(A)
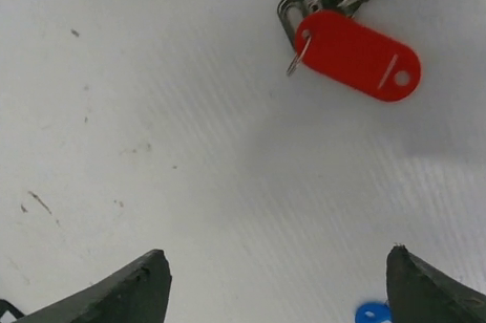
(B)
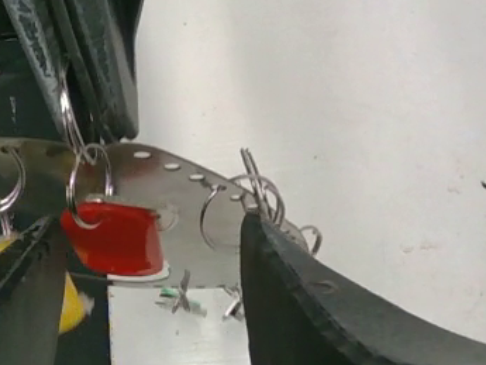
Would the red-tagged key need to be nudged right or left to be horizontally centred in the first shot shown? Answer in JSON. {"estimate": "left"}
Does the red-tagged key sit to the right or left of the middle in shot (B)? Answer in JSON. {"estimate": "left"}
